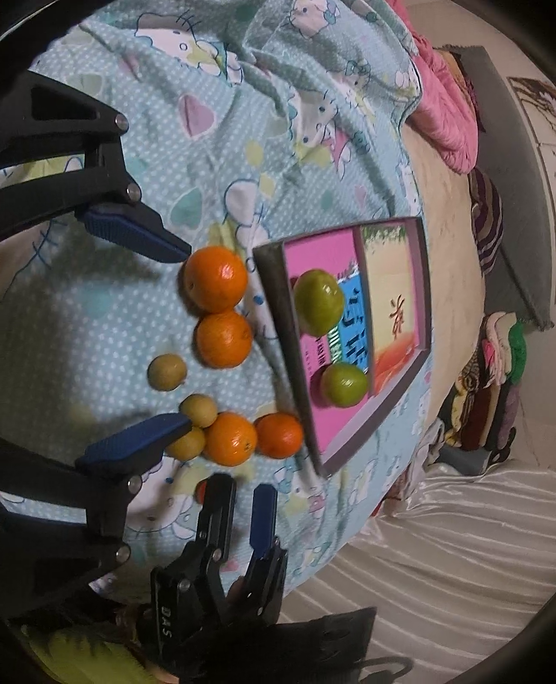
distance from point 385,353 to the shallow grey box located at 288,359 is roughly 7.1 inches
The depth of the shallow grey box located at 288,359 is 7.4 inches.
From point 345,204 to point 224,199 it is 5.7 inches.
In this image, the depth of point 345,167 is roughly 8.5 inches.
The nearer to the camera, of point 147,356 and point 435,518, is point 147,356.
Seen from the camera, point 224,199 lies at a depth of 5.7 inches.
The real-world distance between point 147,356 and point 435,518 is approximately 71.8 inches.
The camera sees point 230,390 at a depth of 7.3 inches.
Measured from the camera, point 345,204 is 8.9 inches away.
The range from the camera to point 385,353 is 11.9 inches.
